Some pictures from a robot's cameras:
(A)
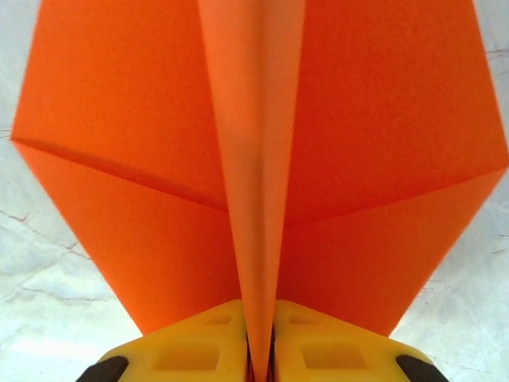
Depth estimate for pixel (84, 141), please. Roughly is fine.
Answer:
8 centimetres
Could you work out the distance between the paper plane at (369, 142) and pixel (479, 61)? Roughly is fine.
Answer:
3 centimetres
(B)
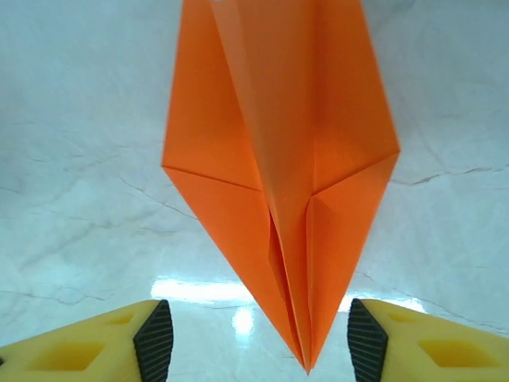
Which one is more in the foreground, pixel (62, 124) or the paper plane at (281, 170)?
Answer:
The paper plane at (281, 170)
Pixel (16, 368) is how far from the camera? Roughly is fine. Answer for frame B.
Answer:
6 centimetres
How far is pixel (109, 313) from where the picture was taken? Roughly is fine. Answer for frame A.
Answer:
11 centimetres
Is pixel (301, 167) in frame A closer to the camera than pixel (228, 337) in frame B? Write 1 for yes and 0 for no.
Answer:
1
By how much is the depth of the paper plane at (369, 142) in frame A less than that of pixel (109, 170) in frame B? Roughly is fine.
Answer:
13 centimetres
